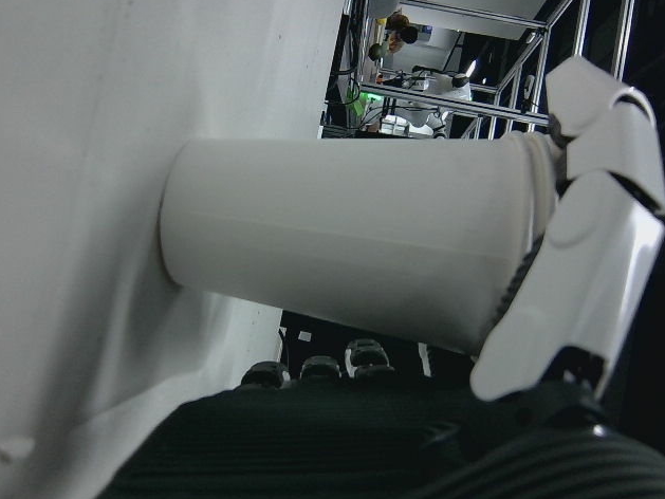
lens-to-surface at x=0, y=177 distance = 0.086 meters
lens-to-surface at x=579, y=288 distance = 0.073 meters
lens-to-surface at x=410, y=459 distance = 0.073 meters
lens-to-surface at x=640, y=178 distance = 0.077 meters
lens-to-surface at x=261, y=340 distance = 0.383 meters
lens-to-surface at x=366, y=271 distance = 0.136 meters
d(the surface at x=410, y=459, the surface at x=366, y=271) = 0.068 meters
